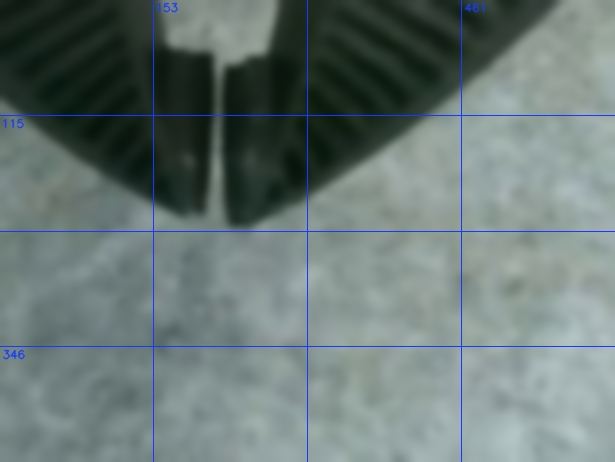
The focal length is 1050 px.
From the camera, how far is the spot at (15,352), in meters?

0.133

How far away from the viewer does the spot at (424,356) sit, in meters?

0.136

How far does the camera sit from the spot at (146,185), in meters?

0.121

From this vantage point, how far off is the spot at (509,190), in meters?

0.145

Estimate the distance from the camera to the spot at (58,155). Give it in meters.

0.143

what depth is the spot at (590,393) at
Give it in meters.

0.136

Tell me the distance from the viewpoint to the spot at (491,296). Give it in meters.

0.140

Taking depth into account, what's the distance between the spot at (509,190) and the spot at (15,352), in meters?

0.069

